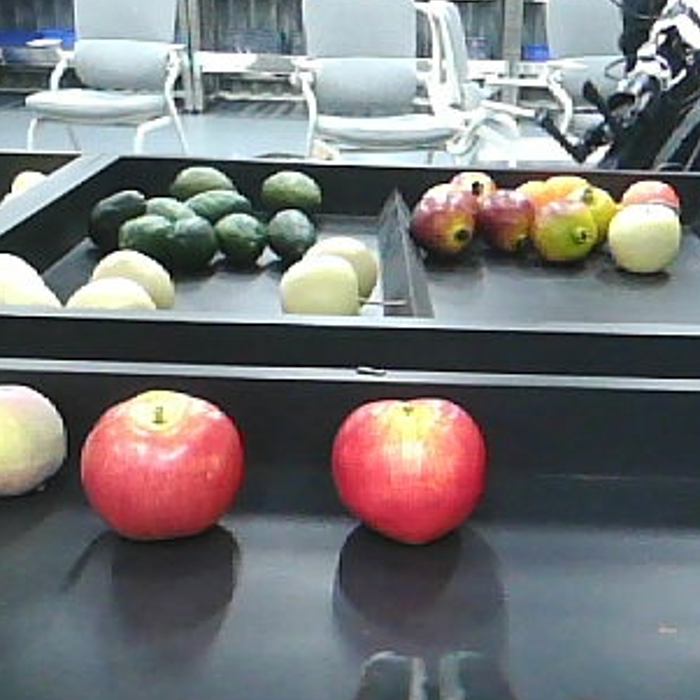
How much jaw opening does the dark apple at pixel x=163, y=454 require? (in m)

Close to 0.098 meters.

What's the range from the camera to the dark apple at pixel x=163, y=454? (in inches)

Close to 27.3 inches.

